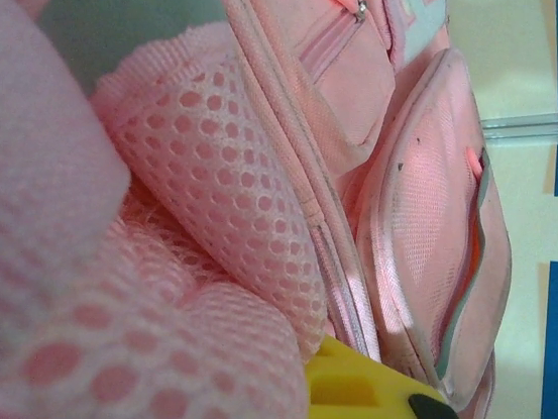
Is point 507,44 nearer to the camera than point 264,250, or the other way round?
A) point 264,250 B) point 507,44
A
How far off is point 500,155 from whoever took this picture?
A) 39 cm B) 133 cm C) 72 cm D) 21 cm
C
depth of point 219,209
A) 6 cm B) 4 cm C) 3 cm D) 2 cm
A
From this vantage point, how far off is point 305,292?
A) 7 cm B) 4 cm C) 3 cm D) 12 cm
A
